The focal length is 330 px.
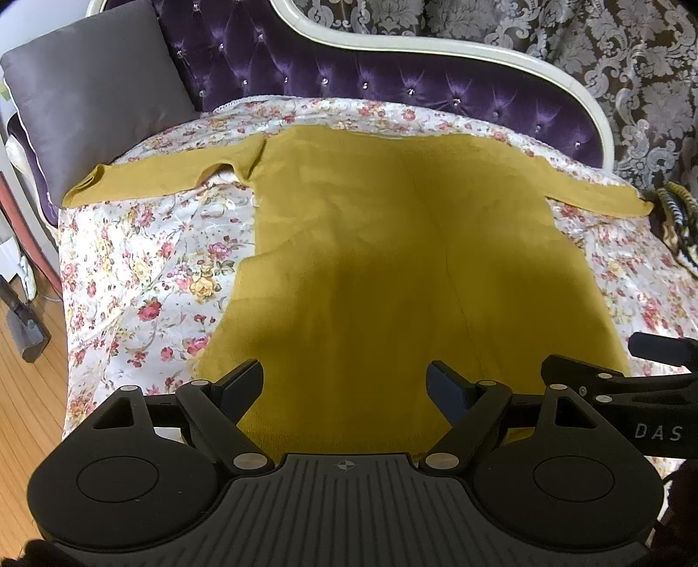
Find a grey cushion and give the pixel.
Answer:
(96,87)

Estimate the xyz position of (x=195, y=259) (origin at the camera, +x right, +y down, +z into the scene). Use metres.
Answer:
(-0.150, -0.032, 0.303)

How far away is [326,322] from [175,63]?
78.9cm

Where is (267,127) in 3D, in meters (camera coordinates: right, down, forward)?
(-0.143, -0.305, 0.540)

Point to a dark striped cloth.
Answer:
(676, 218)

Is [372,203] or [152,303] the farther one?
[372,203]

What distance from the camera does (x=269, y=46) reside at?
1.975ft

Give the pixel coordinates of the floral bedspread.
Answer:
[144, 279]

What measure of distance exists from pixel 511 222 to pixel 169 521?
0.423m

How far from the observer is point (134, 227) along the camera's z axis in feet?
1.223

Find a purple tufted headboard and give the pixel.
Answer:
[393,83]

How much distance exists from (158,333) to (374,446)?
0.665 ft

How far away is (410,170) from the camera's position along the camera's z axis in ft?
1.423

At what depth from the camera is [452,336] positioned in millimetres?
261

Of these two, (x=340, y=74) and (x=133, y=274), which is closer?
(x=133, y=274)

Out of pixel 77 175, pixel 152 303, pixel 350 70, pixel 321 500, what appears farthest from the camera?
pixel 350 70

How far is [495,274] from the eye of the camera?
305mm

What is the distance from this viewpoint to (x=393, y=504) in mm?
49

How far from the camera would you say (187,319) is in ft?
0.878

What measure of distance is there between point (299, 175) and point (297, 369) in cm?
26.9

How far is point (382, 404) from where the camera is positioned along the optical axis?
222 millimetres
